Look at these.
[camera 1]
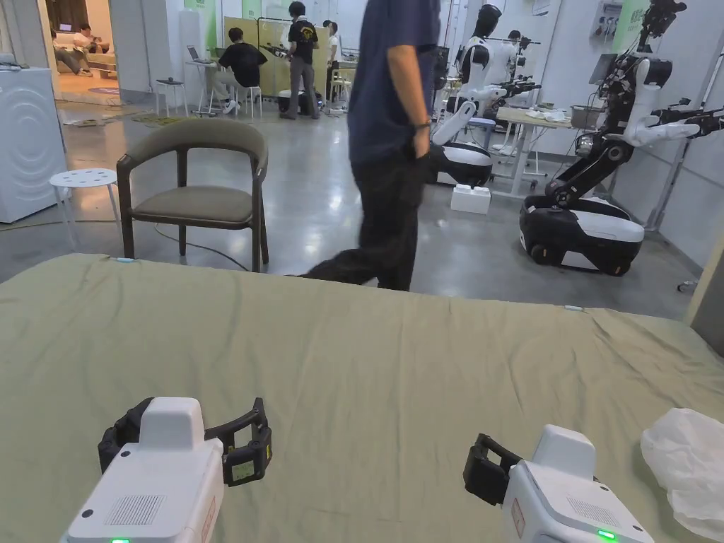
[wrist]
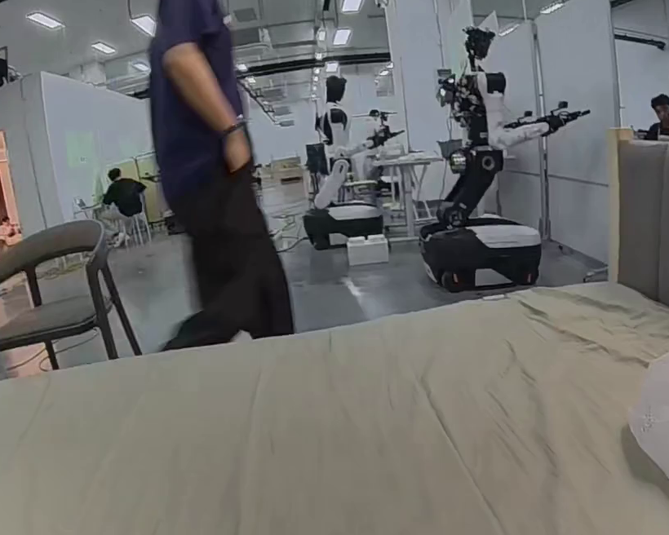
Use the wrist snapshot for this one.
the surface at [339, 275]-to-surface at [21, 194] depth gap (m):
3.0
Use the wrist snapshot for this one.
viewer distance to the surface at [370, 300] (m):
2.7
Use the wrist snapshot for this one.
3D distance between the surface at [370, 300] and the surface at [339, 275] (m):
0.7
